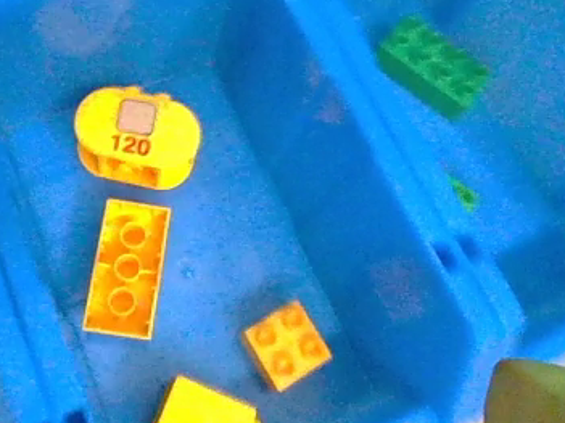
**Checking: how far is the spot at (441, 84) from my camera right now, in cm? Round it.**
Around 38 cm.

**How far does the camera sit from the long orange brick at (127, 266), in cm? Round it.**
Around 29 cm.

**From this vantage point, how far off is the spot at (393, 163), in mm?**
Around 246 mm.

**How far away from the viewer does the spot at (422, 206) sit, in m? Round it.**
Around 0.24 m.

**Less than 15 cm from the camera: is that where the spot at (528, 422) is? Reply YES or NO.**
YES.

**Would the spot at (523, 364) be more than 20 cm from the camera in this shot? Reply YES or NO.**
NO.

